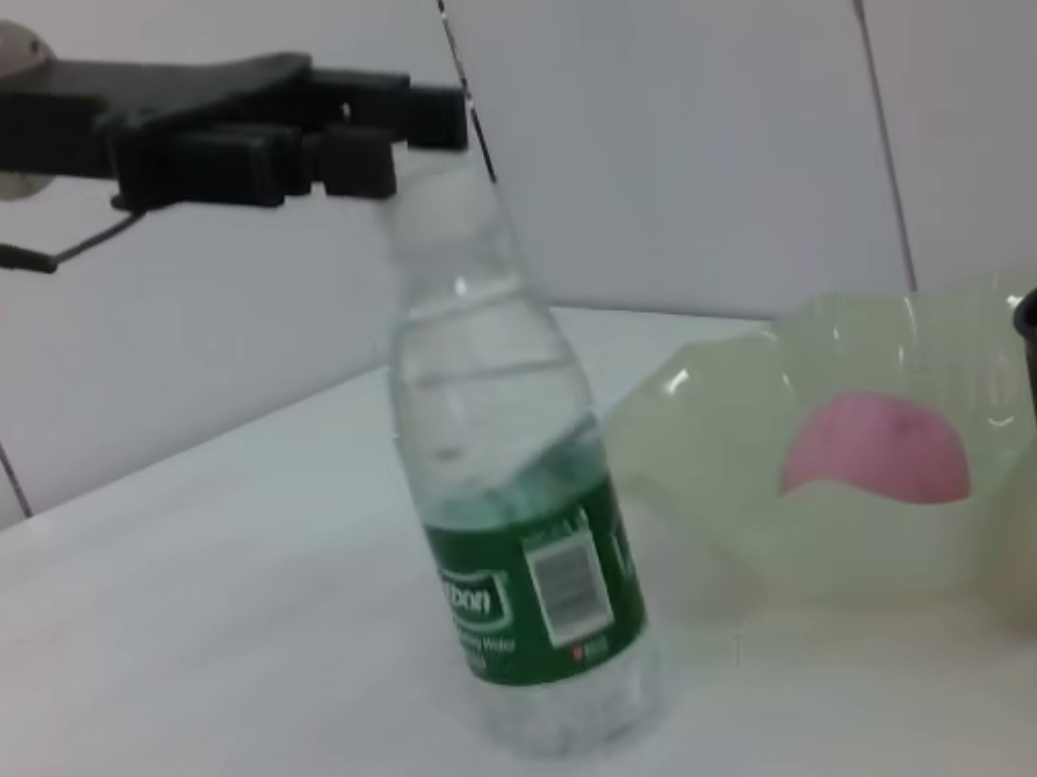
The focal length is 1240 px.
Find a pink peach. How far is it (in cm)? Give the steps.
Position in the image: (875, 451)
Edges: (796, 439), (966, 455)
Size in pixels = √((966 − 796)² + (455 − 439)²) = 171 px
Real size ≈ 5.9 cm
Distance from the camera = focal length × real size / size in pixels = 1240 × 5.9 / 171 = 42.8 cm
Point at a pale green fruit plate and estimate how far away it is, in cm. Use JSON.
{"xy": [706, 428], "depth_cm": 51.6}
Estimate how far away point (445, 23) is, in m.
0.94
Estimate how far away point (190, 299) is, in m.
0.88
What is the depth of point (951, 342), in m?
0.53
